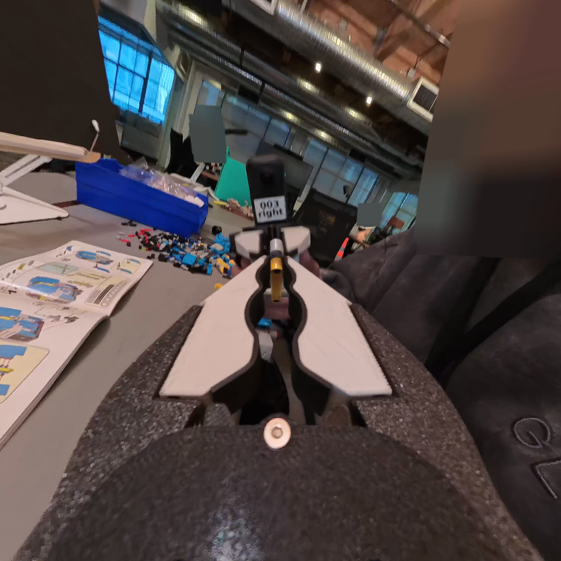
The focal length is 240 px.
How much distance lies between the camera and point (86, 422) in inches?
7.44

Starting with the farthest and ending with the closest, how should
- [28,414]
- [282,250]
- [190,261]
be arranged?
[190,261], [28,414], [282,250]

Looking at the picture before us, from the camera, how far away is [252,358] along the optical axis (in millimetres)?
72

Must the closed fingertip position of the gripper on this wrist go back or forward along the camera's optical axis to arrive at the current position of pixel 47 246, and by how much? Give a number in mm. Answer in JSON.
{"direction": "forward", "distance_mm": 217}

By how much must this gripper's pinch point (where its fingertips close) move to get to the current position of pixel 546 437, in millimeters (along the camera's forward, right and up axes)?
(7, 180, -121)

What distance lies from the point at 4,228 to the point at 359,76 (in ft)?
13.630

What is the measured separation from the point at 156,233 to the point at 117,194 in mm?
121

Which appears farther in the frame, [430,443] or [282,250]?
[282,250]

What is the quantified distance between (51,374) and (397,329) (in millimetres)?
372

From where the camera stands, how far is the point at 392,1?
223.4cm

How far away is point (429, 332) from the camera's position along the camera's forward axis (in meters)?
0.279

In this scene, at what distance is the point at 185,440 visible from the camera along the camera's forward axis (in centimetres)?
5.0

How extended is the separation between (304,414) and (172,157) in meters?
3.446

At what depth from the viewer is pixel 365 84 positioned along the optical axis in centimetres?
327.9

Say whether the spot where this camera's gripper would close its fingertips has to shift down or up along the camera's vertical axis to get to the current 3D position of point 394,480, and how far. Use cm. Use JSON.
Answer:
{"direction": "down", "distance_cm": 5.2}

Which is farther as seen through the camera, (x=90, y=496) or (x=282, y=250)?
(x=282, y=250)

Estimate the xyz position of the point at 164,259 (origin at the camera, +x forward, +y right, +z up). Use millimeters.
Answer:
(479, -235, 43)

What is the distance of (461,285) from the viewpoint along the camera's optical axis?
0.880 ft

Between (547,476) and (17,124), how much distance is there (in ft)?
2.234

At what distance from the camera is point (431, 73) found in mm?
3666

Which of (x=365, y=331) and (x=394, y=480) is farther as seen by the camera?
(x=365, y=331)

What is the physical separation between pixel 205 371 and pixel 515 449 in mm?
237

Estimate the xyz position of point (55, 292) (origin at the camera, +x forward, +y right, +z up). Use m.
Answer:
(0.281, -0.268, -0.014)

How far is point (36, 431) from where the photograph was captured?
0.172 m

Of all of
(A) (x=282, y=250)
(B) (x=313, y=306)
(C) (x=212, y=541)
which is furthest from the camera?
(A) (x=282, y=250)

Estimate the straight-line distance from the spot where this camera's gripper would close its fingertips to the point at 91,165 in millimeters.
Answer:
619

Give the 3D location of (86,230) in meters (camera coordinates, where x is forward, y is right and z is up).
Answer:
(0.468, -0.385, 0.100)
